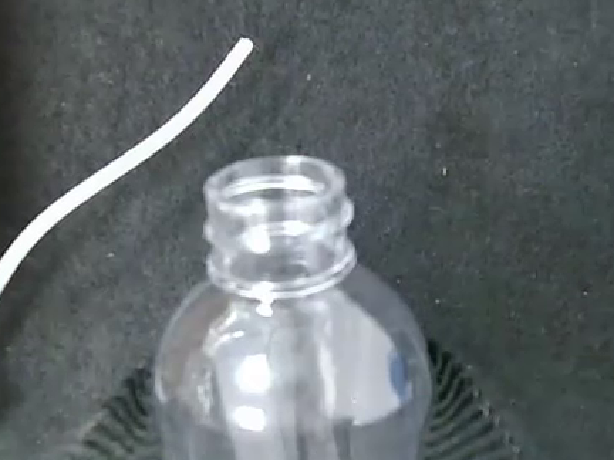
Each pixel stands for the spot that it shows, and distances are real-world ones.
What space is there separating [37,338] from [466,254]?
4.06 inches

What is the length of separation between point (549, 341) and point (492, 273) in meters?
0.022

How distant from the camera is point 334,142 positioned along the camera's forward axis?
0.503 feet

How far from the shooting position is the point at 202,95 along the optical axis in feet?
0.495

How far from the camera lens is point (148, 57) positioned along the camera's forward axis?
0.153m

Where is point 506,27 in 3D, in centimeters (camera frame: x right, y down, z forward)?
(4.7, -4.8, 15.4)

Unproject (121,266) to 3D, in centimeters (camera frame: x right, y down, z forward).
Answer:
(-4.3, 0.9, 15.3)

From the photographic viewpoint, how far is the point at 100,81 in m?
0.153

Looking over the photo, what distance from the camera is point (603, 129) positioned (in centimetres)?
15.4

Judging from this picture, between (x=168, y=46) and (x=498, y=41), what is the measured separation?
0.252 feet

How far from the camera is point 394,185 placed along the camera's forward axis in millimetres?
154

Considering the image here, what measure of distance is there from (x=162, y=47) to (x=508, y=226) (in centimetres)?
9.1

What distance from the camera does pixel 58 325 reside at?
15.3cm

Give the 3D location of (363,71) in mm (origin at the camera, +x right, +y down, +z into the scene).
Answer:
(13, -37, 153)

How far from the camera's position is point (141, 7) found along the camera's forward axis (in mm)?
153

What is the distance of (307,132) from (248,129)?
14mm

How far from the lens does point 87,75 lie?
153mm

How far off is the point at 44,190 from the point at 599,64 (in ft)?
0.437
